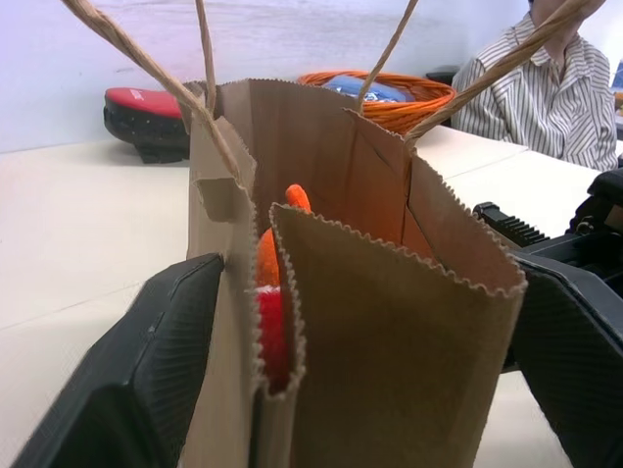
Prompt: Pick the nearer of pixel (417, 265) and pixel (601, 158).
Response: I'd say pixel (417, 265).

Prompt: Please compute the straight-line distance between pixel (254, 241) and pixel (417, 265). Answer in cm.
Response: My estimate is 3.4 centimeters.

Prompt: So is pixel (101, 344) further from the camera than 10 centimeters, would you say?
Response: no

